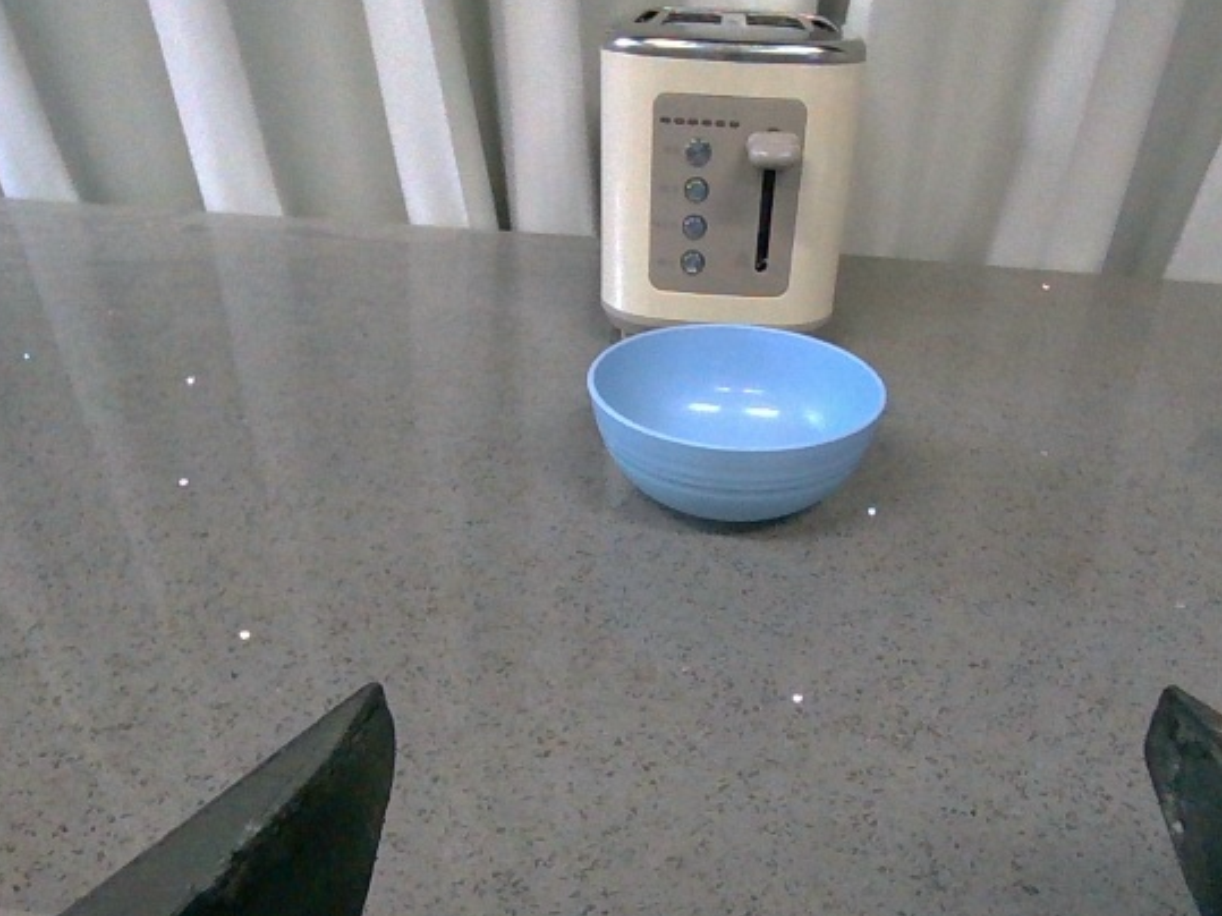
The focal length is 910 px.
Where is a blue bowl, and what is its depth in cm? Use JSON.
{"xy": [735, 422], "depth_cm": 48.2}
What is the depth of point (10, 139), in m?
0.784
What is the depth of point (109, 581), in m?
0.362
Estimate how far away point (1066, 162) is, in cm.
72.4
